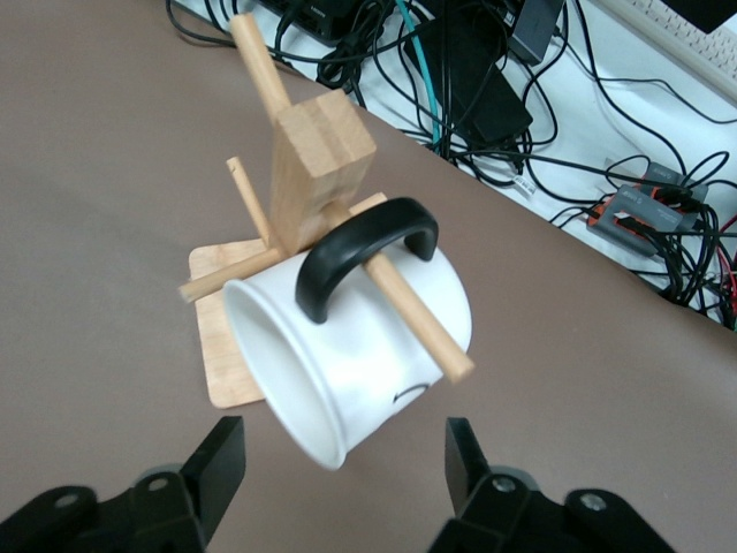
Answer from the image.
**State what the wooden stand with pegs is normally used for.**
It is normally used for hanging mugs or cups by their handles.

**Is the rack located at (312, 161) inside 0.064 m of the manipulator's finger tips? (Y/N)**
N

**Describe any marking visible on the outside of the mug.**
There is a small dark curved line on the mug's white outer surface, near its lower edge in the view.

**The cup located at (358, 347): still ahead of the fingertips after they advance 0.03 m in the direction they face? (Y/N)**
N

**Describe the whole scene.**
A white mug with a black handle hangs on a peg of a wooden stand, which is on a plain brown surface. Two black gripper fingers reach in from the bottom of the view. In the upper right, a tangle of cables and electronic devices lies on a white surface near part of a keyboard.

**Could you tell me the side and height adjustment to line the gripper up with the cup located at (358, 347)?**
right 0.005 m, then up 0.036 m

